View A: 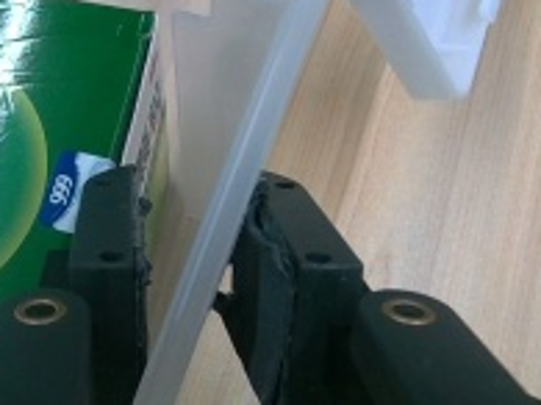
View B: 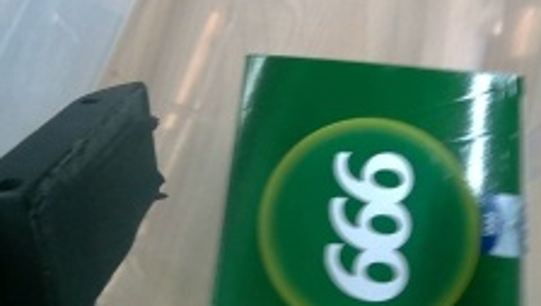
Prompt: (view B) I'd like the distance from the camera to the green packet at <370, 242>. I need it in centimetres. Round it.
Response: 13 cm from the camera.

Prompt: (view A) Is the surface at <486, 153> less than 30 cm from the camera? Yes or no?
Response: Yes

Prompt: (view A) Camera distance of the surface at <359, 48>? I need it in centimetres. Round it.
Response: Looks like 22 cm.

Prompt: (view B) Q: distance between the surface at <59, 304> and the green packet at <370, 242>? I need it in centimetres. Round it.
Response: Around 7 cm.

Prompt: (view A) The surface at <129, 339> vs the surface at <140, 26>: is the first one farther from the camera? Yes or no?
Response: No

